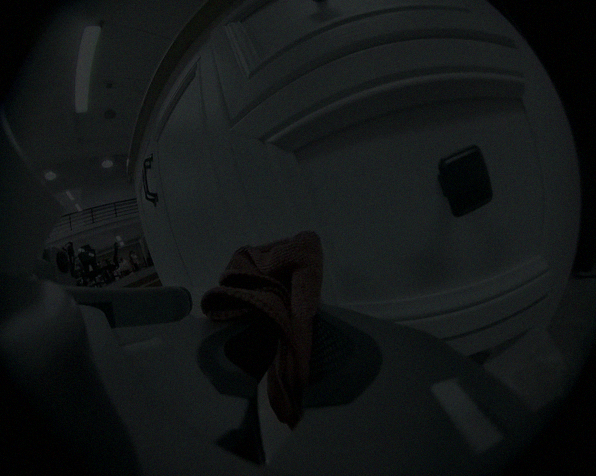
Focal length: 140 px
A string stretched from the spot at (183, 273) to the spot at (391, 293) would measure 0.362 m.
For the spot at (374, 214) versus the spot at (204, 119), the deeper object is the spot at (204, 119).
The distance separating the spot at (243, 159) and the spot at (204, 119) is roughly 0.099 m.
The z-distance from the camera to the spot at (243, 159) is 0.105 m.
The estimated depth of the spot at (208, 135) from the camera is 0.121 m.
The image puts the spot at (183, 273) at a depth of 0.252 m.
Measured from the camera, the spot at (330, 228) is 0.097 m away.
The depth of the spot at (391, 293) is 0.091 m.
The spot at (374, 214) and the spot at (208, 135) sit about 0.180 m from each other.
